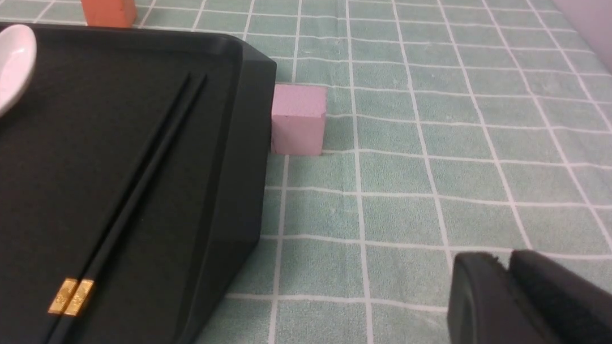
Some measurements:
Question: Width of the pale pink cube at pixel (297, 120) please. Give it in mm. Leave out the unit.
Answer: 35

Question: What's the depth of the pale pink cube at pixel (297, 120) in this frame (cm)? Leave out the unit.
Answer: 33.2

